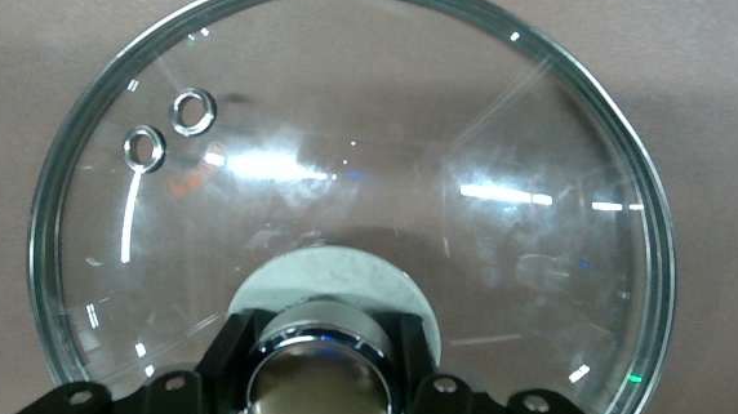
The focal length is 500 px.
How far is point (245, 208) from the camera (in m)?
0.19
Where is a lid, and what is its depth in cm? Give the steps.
Pixel: (382, 116)
Opposite edges: (44, 167), (669, 220)
Span in the image = √((669 − 44)² + (220 − 167)²) = 627 px
Real span ≈ 23.1 cm
Distance = focal length × real span / span in the image = 500 × 23.1 / 627 = 18.4 cm
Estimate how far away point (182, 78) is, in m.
0.18
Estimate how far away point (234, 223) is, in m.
0.19
